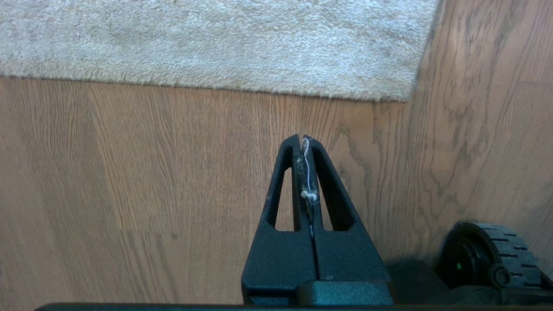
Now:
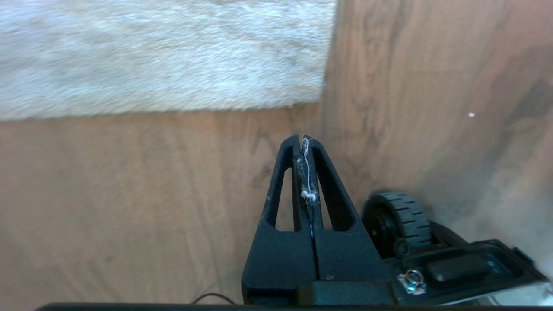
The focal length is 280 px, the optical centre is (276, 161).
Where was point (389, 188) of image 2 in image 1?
[480, 220]
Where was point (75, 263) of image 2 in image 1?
[146, 233]
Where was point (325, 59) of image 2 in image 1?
[420, 55]
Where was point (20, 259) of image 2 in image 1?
[106, 216]
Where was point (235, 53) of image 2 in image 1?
[331, 39]
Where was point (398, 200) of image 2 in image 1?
[494, 230]
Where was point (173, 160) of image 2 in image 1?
[253, 142]
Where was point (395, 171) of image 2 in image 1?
[489, 199]
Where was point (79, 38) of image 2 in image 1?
[203, 16]
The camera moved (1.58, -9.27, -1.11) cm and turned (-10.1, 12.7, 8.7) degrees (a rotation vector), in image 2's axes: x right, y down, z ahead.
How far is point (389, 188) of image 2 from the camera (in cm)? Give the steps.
Same point in image 1: (480, 220)
Lens distortion: small
Without the rotation = (480, 220) rotated by (10.1, -12.7, -8.7) degrees = (398, 143)
Shift in y = 143 − 188 = -45 px
Pixels from centre = 143 − 161 = -18 px
Depth = (focal length × move down − pixels from centre × move ahead) ÷ shift = (280 × (-9.27) − (-18) × (-1.11)) ÷ (-45) = (-2595.6 − 19.98) ÷ (-45) = -2615.58 ÷ (-45) = 58.1 cm
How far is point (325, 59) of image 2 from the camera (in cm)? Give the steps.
Same point in image 1: (420, 55)
Lens distortion: small
Without the rotation = (420, 55) rotated by (10.1, -12.7, -8.7) degrees = (337, -11)
Shift in y = -11 − 59 = -70 px
Pixels from centre = -11 − 161 = -172 px
Depth = (focal length × move down − pixels from centre × move ahead) ÷ shift = (280 × (-9.27) − (-172) × (-1.11)) ÷ (-70) = (-2595.6 − 190.92) ÷ (-70) = -2786.52 ÷ (-70) = 39.8 cm
